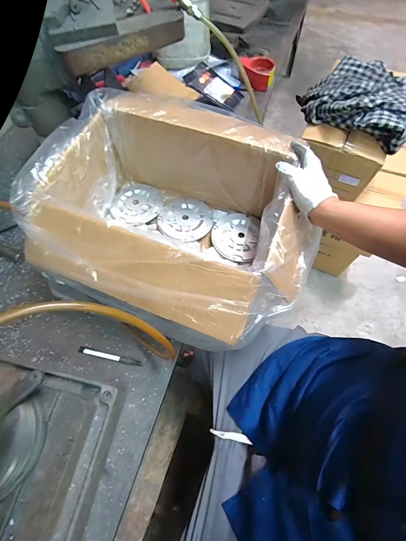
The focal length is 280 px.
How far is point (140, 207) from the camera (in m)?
0.714
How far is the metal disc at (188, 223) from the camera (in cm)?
70.0
